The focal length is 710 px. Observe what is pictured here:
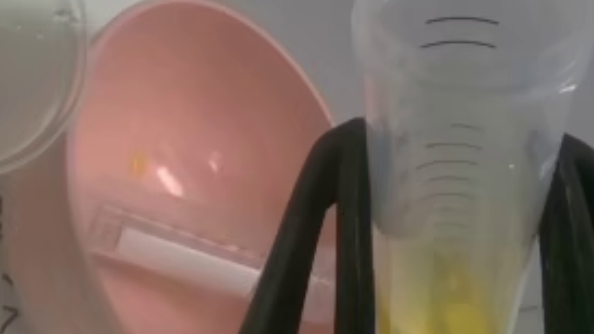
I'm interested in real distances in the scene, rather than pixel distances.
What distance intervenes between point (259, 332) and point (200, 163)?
21.7 centimetres

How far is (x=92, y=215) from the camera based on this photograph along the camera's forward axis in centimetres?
27.0

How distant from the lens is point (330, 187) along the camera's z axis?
113 millimetres

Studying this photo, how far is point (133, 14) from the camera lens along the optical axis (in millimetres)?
227

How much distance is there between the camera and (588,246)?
0.092 metres

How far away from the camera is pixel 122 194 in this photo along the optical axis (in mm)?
283

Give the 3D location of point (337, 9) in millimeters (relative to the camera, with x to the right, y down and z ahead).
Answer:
(20, -75, 339)

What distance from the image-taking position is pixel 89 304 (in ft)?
0.619

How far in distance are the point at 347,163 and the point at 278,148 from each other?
0.190 m

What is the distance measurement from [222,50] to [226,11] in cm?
1.9

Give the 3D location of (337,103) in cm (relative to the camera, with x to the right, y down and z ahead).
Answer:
(2.2, -3.3, 36.7)

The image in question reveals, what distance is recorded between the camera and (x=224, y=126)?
0.300 meters

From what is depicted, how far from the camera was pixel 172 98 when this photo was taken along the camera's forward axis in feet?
0.939

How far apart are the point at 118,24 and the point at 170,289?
110mm

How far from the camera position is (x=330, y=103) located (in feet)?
1.209

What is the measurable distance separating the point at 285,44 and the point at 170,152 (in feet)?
0.316

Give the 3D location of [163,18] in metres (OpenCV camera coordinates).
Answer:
(-0.044, -0.050, 0.249)
